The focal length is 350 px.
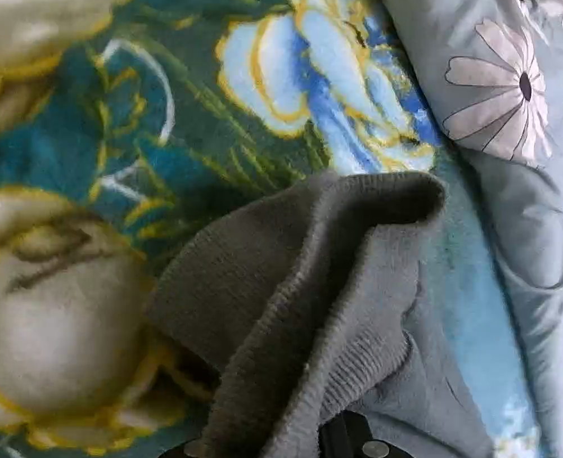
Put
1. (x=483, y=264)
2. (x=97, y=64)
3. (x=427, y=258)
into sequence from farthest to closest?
(x=483, y=264) > (x=427, y=258) > (x=97, y=64)

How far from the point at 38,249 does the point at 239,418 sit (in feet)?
0.277

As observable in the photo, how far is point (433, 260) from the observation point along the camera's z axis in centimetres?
21.1

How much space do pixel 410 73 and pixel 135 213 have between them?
8.69 inches

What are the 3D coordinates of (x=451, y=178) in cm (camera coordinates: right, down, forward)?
(12.8, -4.3, 24.0)

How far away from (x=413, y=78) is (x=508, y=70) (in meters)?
0.077

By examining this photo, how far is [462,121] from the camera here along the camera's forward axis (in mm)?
223

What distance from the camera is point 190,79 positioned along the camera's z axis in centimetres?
13.4

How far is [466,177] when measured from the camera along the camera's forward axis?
25.4 cm

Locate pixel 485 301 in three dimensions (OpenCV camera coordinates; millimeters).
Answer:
(172, 55, 251)

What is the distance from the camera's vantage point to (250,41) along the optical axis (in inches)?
6.07

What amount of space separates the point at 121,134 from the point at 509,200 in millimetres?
261

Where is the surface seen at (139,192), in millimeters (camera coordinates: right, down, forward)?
(-51, -14, 118)

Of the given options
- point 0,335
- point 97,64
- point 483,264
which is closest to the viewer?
point 0,335

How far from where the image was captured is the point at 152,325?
0.112 meters

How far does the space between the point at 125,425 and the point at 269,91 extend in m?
0.153

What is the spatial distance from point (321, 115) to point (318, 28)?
6.3 centimetres

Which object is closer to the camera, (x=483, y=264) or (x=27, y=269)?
(x=27, y=269)

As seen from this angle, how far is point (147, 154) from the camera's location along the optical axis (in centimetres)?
12.1

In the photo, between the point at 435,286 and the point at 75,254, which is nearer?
the point at 75,254

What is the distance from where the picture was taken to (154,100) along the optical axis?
124mm

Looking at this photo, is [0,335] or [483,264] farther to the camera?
[483,264]

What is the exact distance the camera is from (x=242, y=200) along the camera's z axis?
0.461ft
